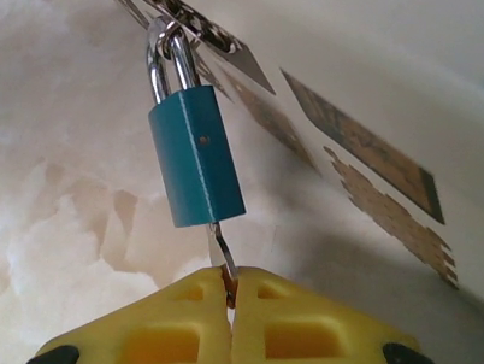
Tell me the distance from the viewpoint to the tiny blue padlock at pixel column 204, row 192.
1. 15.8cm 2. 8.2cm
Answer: 2. 8.2cm
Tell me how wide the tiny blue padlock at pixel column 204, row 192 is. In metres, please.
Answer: 0.013m
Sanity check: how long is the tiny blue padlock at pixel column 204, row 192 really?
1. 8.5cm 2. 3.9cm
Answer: 2. 3.9cm
